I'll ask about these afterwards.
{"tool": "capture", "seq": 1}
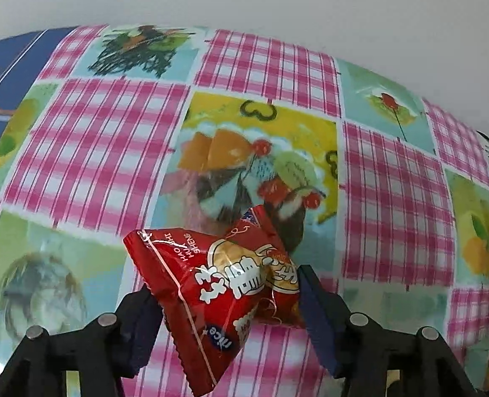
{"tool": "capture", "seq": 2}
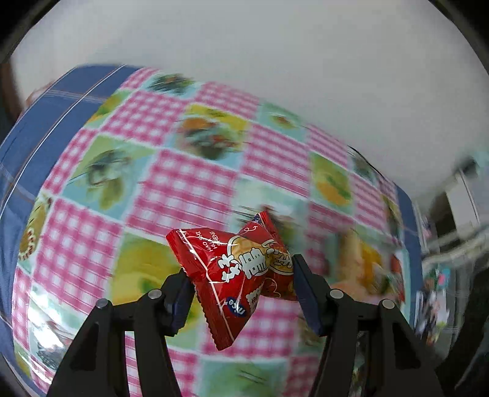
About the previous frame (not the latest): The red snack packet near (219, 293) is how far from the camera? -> Maybe 8.7 cm.
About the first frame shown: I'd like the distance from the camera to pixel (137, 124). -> Looks like 16.8 cm.
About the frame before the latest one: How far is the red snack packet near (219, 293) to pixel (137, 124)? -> That's roughly 13.6 cm.
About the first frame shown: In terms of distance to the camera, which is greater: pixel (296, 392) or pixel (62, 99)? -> Pixel (62, 99).
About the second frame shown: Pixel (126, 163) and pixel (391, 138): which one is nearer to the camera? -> Pixel (126, 163) sits closer.
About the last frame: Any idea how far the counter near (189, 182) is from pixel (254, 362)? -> roughly 24.9 cm
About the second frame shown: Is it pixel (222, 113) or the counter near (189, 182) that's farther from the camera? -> The farther one is pixel (222, 113).
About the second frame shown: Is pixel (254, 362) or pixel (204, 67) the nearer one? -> Pixel (254, 362) is the nearer one.
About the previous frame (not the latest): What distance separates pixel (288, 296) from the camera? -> It's about 10.4 cm away.
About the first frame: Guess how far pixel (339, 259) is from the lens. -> Somewhere near 15.3 cm.
